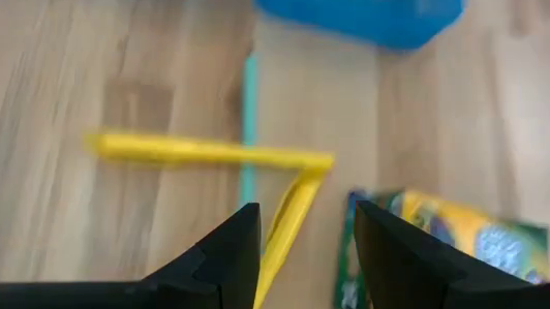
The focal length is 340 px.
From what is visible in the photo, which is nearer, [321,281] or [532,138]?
[321,281]

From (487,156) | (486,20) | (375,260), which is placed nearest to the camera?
(375,260)

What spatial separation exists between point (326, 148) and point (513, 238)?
0.379ft

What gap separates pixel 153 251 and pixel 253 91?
0.109 metres

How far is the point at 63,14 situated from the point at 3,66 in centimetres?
4.5

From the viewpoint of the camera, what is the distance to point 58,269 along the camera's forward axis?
0.164 meters

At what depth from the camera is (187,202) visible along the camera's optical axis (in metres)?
0.184

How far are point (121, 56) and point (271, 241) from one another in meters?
0.139

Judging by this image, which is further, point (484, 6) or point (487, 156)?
point (484, 6)

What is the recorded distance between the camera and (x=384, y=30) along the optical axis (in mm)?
223

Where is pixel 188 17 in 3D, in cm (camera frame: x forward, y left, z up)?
(21.5, 5.5, 8.8)

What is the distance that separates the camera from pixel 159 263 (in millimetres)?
173

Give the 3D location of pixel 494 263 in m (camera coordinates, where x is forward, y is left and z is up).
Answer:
(0.176, -0.118, -0.058)

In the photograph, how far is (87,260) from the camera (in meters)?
0.167

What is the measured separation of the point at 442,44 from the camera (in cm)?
25.2

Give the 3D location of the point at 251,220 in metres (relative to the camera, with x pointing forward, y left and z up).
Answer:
(0.089, 0.006, -0.018)

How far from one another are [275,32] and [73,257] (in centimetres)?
17.7

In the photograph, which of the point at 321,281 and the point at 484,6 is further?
the point at 484,6

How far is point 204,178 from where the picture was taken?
0.622ft

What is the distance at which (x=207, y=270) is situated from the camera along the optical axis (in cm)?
6.2

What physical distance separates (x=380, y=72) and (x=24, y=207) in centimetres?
22.7

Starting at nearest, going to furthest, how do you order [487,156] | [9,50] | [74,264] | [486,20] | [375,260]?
[375,260] < [74,264] < [9,50] < [487,156] < [486,20]

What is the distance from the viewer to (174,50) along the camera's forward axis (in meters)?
0.207
